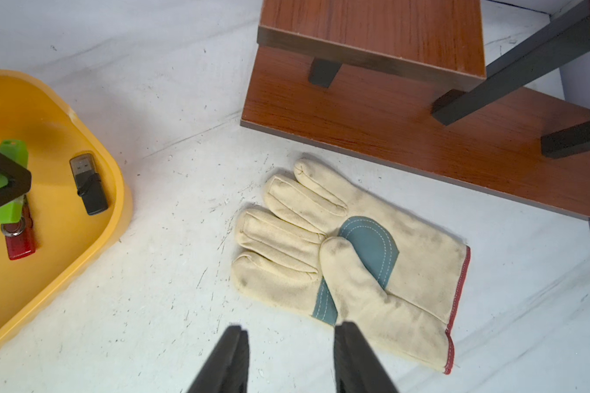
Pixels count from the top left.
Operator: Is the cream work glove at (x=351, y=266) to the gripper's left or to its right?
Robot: I'd say right.
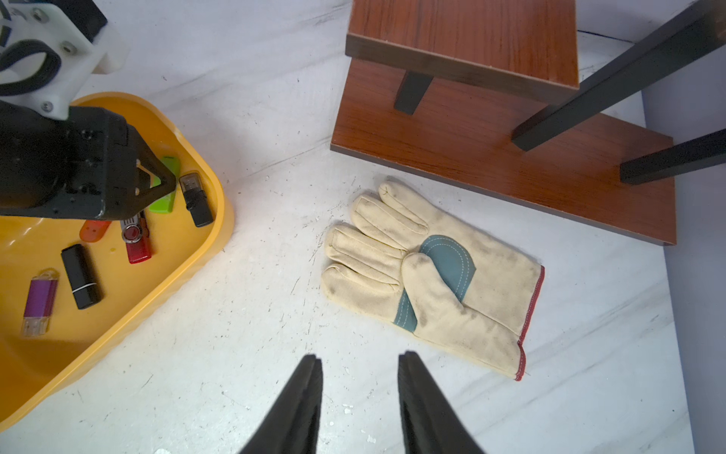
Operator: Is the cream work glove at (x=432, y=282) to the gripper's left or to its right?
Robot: I'd say right.
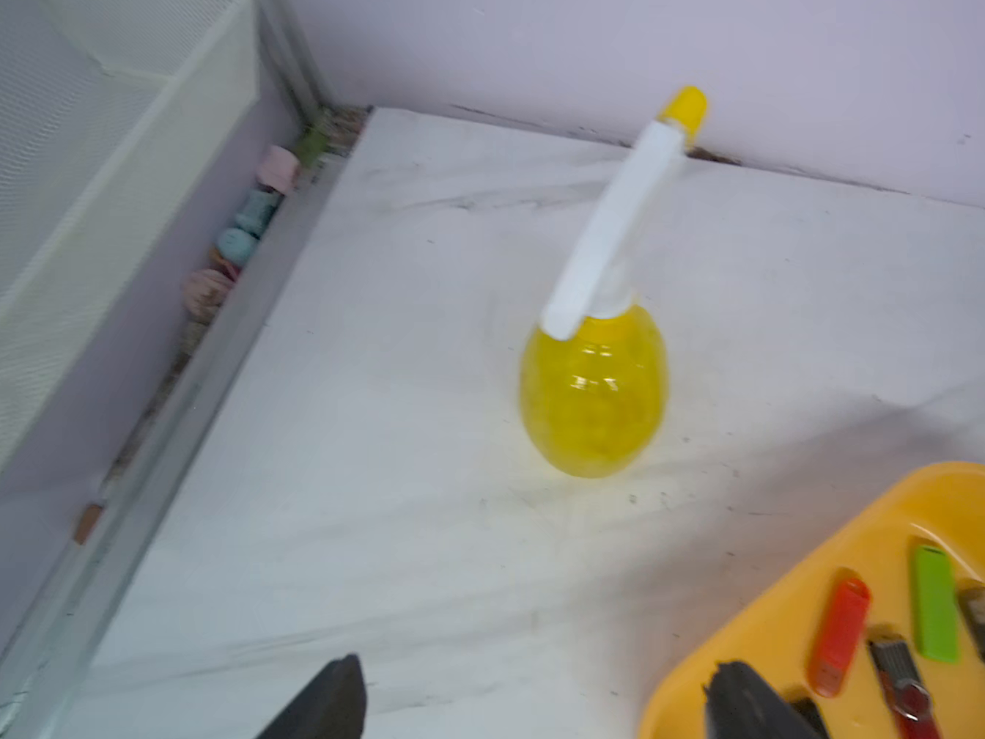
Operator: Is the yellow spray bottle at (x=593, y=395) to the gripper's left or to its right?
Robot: I'd say right.
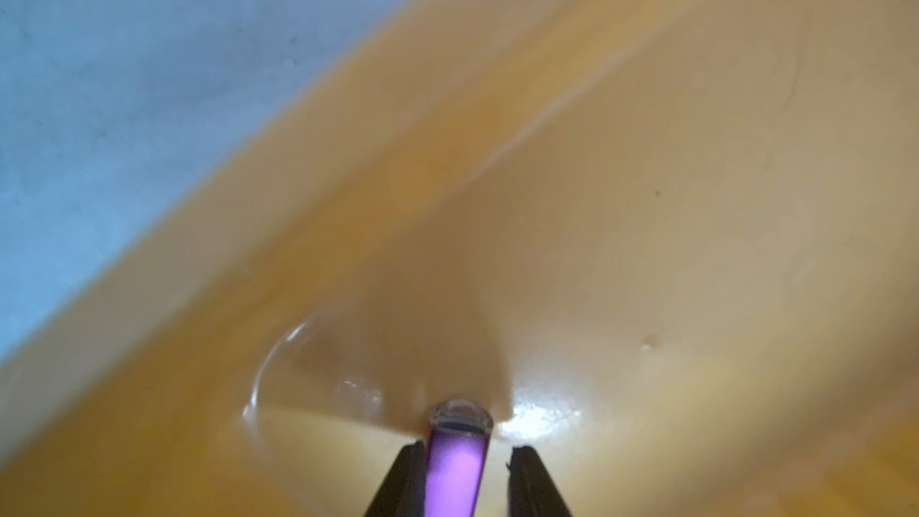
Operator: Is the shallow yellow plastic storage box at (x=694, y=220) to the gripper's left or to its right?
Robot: I'd say right.
